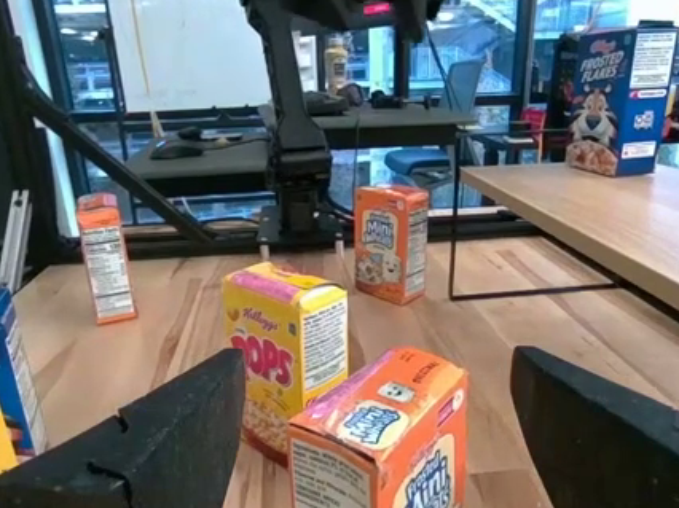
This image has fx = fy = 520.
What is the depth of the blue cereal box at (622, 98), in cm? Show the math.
True size ≈ 8.8 cm
Endpoints: (566, 89), (665, 105)
Apparent size = √((665 − 566)² + (105 − 89)²) = 100 px
Depth = focal length × true size / apparent size = 520 × 8.8 / 100 = 45.8 cm
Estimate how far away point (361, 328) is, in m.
0.53
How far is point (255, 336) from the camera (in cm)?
32.4
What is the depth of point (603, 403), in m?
0.08
